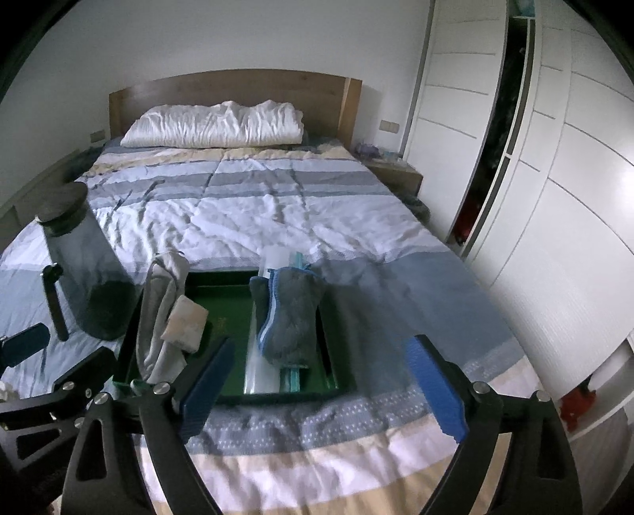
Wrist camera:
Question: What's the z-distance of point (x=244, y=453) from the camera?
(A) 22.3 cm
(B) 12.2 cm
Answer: (A) 22.3 cm

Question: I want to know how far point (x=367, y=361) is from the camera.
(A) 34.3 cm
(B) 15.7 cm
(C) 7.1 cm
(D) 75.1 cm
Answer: (A) 34.3 cm

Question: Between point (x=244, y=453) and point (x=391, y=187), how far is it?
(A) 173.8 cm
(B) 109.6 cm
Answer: (A) 173.8 cm

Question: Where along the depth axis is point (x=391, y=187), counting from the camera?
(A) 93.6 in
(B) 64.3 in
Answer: (B) 64.3 in

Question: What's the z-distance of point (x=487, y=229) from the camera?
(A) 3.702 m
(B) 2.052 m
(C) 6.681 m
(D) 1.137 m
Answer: (D) 1.137 m

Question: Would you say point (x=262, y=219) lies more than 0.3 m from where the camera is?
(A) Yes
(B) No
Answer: (A) Yes

